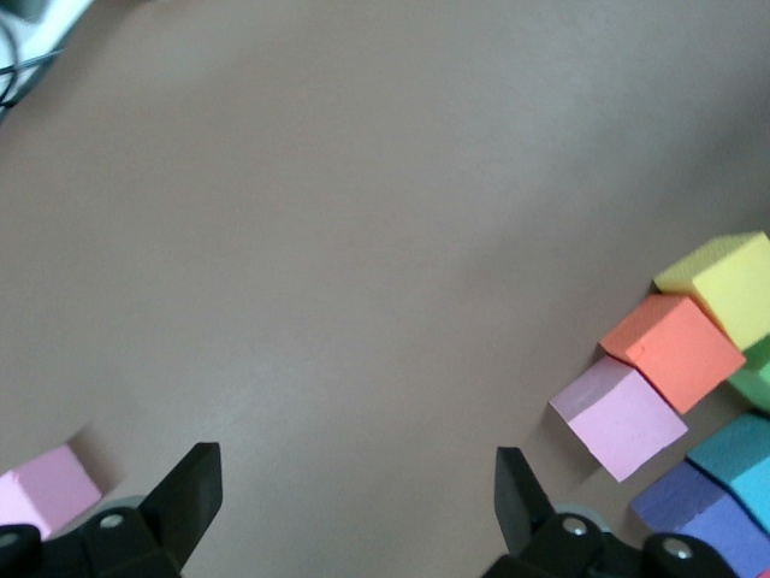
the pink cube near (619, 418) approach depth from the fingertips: 172 millimetres.
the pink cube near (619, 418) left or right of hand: Right.
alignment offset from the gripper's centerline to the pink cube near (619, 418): Right 179 millimetres, down 44 millimetres.
